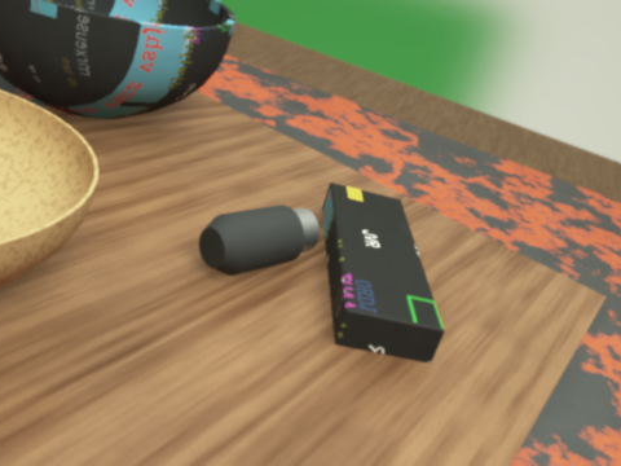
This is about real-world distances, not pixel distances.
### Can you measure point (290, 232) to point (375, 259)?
about 3.6 cm

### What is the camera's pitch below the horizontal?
about 26 deg

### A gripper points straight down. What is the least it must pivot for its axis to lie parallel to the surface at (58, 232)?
about 7 deg

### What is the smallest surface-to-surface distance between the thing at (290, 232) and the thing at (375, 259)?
about 0.7 cm

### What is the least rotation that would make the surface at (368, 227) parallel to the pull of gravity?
about 90 deg

